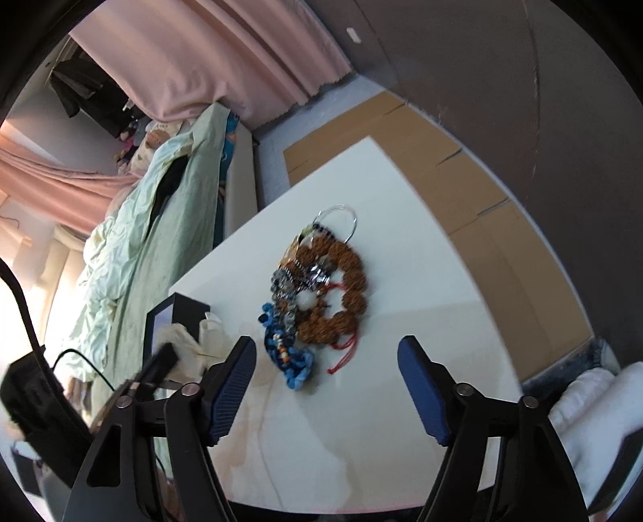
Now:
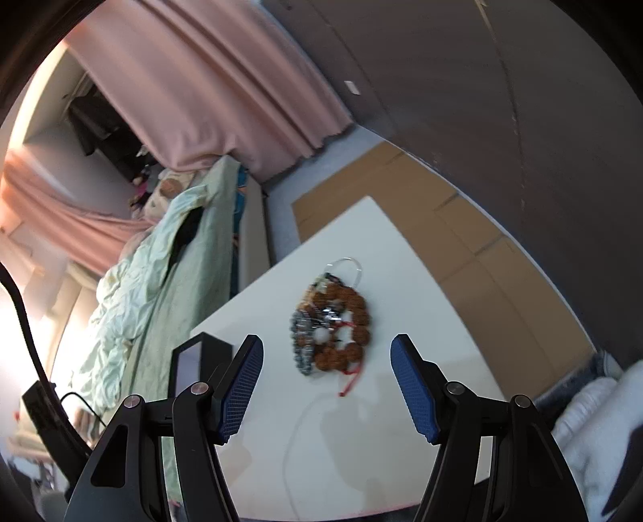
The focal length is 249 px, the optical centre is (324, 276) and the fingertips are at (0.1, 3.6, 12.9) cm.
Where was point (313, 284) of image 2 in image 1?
[299, 236]
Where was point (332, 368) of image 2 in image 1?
[318, 341]
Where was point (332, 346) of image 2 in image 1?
[319, 313]
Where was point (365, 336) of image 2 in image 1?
[360, 304]
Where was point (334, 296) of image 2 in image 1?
[322, 252]
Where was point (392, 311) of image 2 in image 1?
[393, 272]
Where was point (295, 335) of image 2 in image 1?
[276, 297]
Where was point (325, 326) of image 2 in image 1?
[312, 288]
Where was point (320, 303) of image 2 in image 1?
[306, 259]
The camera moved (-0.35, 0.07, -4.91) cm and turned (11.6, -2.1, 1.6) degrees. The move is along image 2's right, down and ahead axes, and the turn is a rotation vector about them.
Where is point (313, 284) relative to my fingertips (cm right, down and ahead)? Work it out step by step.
Match in image 1: (299, 236)
Lens distortion: small
With the camera's turn undone = (299, 236) rotated by (-11.6, 2.1, -1.6) degrees = (308, 287)
Parallax in x = 308 − 313 = -5 px, too small to triangulate
Estimated depth ≈ 31.2 cm
Right of the camera = (x − centre x) × depth ÷ focal length = (313 − 324) × 31.2 ÷ 249 = -1.4 cm
Down from the camera = (y − centre y) × depth ÷ focal length = (284 − 276) × 31.2 ÷ 249 = 1.0 cm
Offset = (right, down, depth) − fingertips = (-1.4, 1.0, 31.2) − (0.1, 3.6, 12.9) = (-1.5, -2.6, 18.3) cm
Would closing now pinch that exact spot? no
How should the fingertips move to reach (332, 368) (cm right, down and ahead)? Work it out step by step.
Match in image 1: (318, 341)
Lens distortion: too large to triangulate
Estimated depth ≈ 23.1 cm
Right of the camera ≈ 0.7 cm
Down from the camera ≈ 9.0 cm
Offset = (right, down, depth) − fingertips = (0.7, 9.0, 23.1) − (0.1, 3.6, 12.9) = (0.6, 5.4, 10.2) cm
Would closing now pinch that exact spot? no
